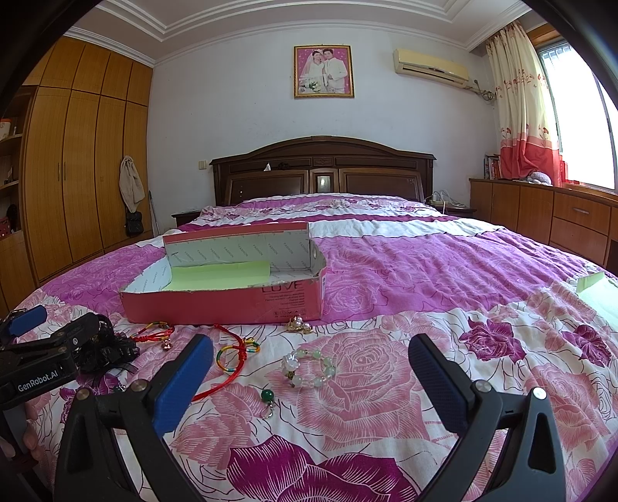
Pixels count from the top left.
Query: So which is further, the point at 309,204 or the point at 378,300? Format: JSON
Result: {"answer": "point at 309,204"}
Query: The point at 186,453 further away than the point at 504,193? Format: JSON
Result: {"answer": false}
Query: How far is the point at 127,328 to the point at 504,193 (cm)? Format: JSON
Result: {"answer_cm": 225.9}
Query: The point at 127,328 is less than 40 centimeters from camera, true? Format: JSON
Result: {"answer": true}
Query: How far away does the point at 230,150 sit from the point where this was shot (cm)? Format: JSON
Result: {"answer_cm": 193.4}
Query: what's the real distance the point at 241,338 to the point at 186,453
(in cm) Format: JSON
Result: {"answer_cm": 14.5}
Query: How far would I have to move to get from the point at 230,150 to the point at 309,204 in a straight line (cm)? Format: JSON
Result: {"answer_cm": 111.4}
